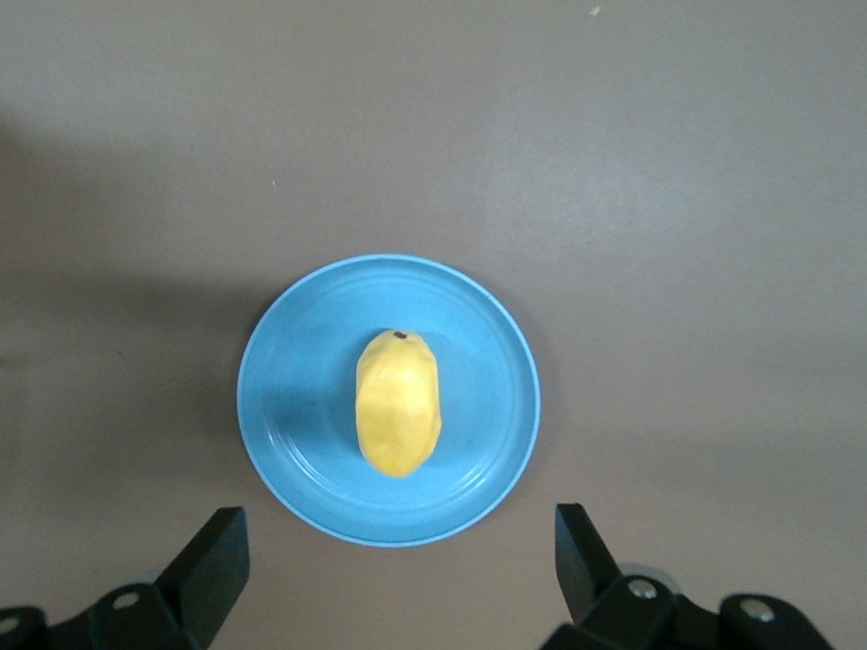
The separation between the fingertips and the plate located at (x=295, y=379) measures 205 mm.
